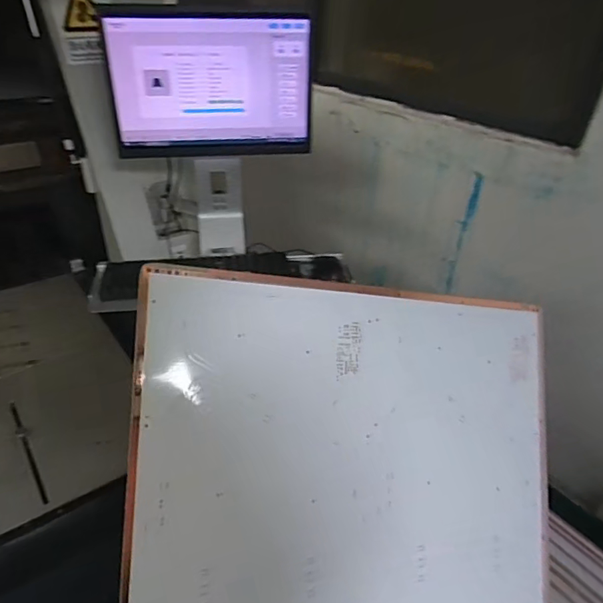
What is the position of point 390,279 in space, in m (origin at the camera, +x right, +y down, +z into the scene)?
(0.346, -0.083, 1.903)

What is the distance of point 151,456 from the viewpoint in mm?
303

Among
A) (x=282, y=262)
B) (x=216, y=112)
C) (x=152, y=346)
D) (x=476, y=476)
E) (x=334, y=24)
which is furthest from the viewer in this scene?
(x=334, y=24)

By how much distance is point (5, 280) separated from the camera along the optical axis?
156.8 centimetres

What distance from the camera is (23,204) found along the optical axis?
60.56 inches

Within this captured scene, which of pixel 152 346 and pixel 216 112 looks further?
pixel 216 112

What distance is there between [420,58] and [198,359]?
1.764 meters

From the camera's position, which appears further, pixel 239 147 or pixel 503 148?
pixel 503 148

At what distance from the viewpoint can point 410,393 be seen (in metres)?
0.382

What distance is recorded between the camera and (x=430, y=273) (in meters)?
1.710

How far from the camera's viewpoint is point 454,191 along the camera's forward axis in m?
1.529

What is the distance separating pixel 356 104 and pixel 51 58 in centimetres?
103.5

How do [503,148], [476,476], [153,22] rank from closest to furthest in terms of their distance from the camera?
[476,476], [153,22], [503,148]

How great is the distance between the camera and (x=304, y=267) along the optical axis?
1183mm

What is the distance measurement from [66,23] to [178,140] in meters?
0.432

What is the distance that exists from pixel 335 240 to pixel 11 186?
1203mm

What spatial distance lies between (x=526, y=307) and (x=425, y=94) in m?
1.576

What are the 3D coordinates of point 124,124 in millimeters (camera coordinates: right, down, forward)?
(-384, -382, 1055)

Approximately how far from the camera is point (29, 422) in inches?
34.66

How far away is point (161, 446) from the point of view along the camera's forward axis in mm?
307

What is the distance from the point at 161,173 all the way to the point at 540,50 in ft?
3.499

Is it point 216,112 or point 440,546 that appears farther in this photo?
point 216,112

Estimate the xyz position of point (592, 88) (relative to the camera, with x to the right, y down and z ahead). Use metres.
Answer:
(0.677, -0.494, 1.182)
